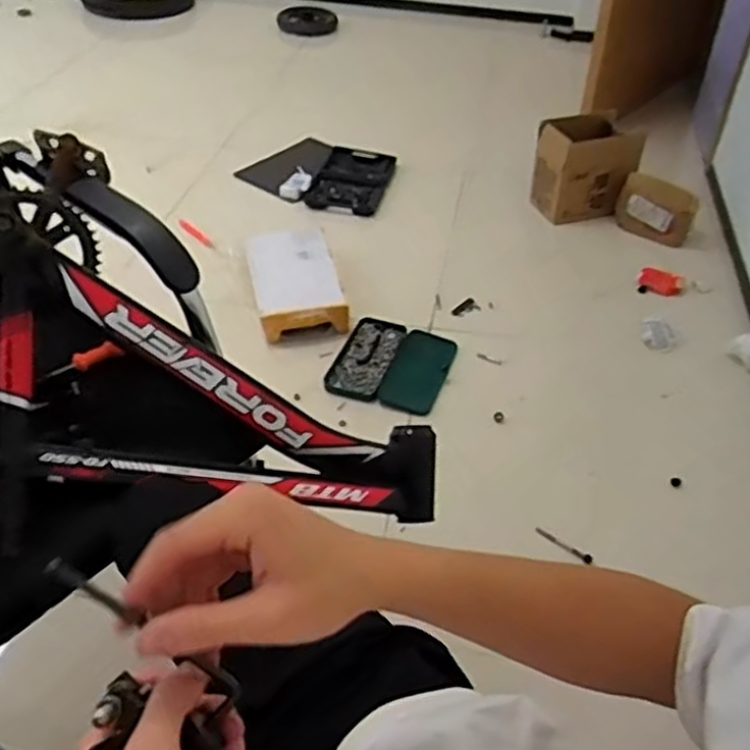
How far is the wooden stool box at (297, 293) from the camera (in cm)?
181.9
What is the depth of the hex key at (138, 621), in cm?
35.3
